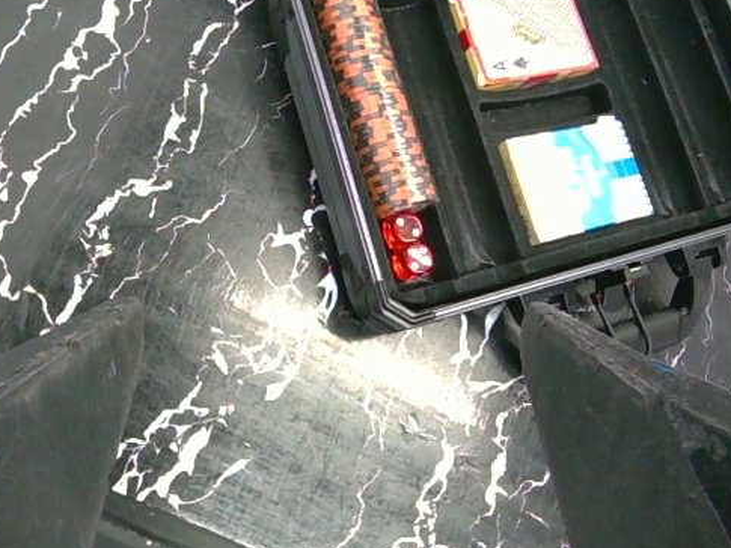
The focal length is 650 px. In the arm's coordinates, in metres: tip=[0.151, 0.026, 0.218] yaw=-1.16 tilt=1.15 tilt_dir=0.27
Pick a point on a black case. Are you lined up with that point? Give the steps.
Black case: at (677, 80)
Spot straight below the gripper: (213, 366)
Error right in the image ~ 0.321 m
Error up in the image ~ 0.210 m
Image right, in the arm's axes = (cos(yaw), sin(yaw)) = (cos(-1.16), sin(-1.16)) = (0.399, -0.917)
Image up, in the arm's axes = (-sin(yaw), cos(yaw)) = (0.917, 0.399)
Move = error right * image right + error up * image up = 0.321 * (0.399, -0.917) + 0.210 * (0.917, 0.399) = (0.321, -0.211) m
Target = tip + move = (0.151, 0.026) + (0.321, -0.211) = (0.472, -0.185) m
Distance to move = sqrt(0.321**2 + (-0.211)**2) = 0.384 m
Lined up (within 0.02 m)? 0.384 >= 0.02, so no
